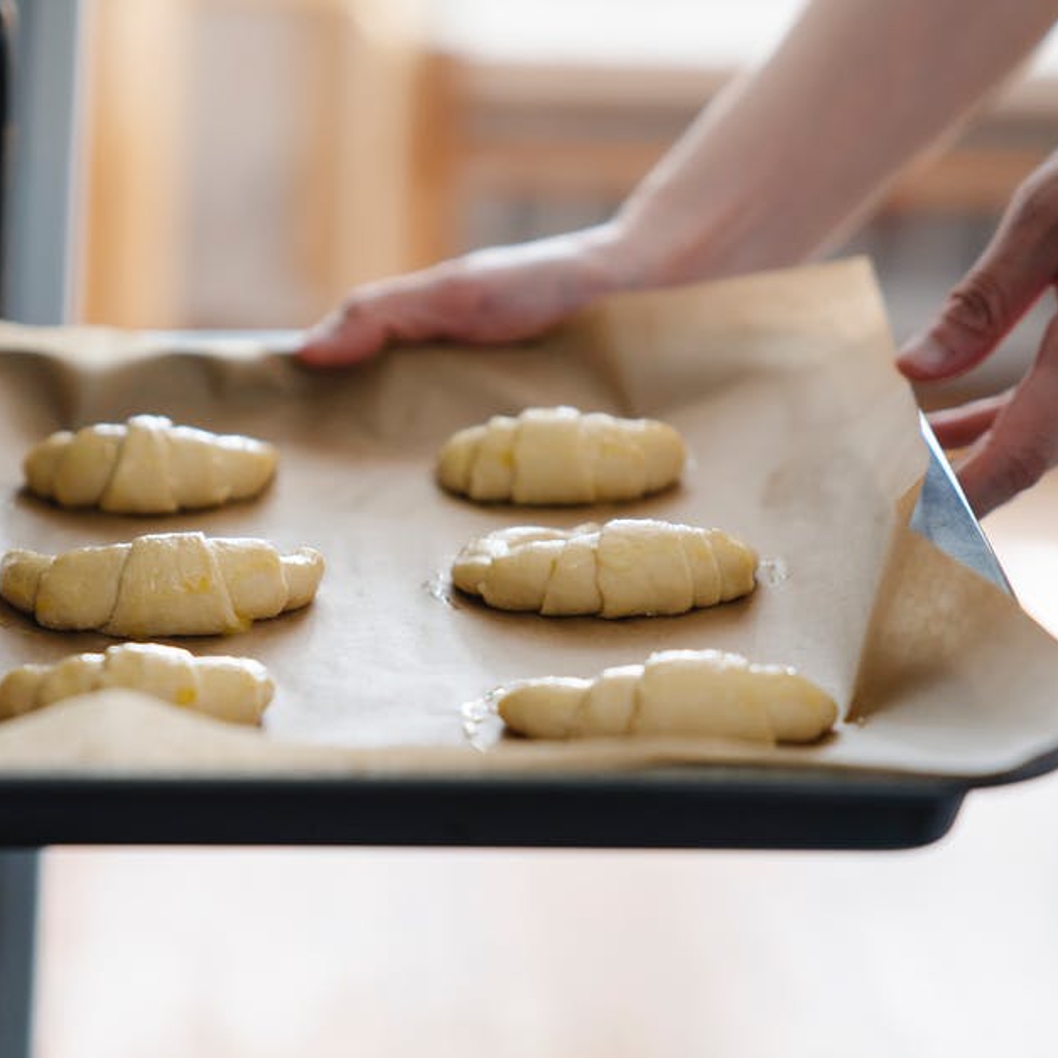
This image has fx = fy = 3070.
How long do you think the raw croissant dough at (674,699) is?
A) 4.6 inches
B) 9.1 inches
A
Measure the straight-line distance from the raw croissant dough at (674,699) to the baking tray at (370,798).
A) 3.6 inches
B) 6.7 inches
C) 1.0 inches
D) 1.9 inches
B
